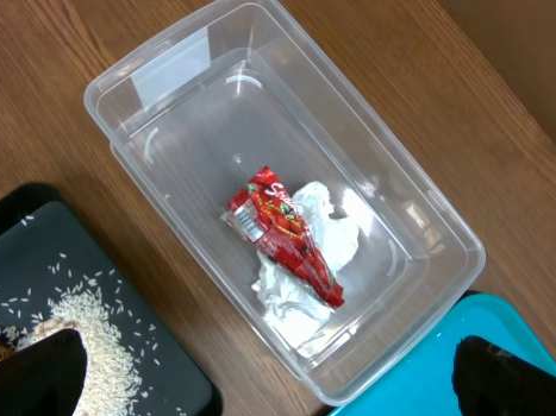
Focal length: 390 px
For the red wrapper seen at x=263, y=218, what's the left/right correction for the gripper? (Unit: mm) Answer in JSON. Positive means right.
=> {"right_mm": -7}
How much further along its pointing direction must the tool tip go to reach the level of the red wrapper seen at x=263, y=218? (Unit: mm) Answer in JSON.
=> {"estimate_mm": 233}
